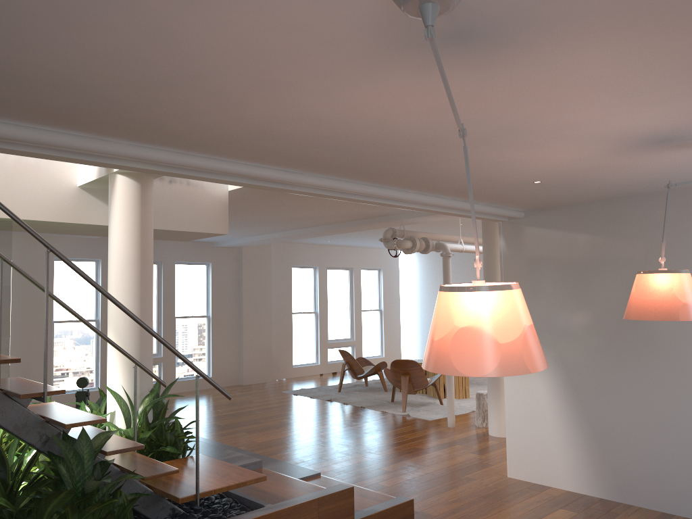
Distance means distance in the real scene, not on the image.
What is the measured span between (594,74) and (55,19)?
1.69 m

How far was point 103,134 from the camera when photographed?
268 cm

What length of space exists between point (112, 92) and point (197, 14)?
0.72 meters

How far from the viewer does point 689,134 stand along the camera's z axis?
2849mm

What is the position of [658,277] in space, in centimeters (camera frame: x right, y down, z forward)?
(147, 8, 281)

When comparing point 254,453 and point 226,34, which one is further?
point 254,453

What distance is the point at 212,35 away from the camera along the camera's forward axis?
1703mm

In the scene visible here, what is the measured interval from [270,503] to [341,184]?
2.06 m

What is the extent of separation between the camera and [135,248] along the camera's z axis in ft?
14.7

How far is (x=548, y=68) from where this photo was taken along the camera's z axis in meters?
2.00

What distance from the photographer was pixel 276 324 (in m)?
12.2

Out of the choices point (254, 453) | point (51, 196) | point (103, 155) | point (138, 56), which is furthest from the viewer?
point (254, 453)

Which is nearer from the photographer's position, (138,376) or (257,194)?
(138,376)

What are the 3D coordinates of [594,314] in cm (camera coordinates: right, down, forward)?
(199, 44, 479)

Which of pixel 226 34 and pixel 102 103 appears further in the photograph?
pixel 102 103

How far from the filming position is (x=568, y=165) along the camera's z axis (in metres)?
3.48

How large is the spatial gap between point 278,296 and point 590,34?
10.9 metres

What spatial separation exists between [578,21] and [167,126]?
169 cm

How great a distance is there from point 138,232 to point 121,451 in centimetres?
191

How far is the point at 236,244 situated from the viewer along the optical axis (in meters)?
10.8

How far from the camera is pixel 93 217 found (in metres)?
5.08

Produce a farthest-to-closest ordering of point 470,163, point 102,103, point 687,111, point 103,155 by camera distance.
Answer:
point 470,163 > point 103,155 > point 687,111 > point 102,103

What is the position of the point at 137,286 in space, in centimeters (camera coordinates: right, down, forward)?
(-155, 20, 446)
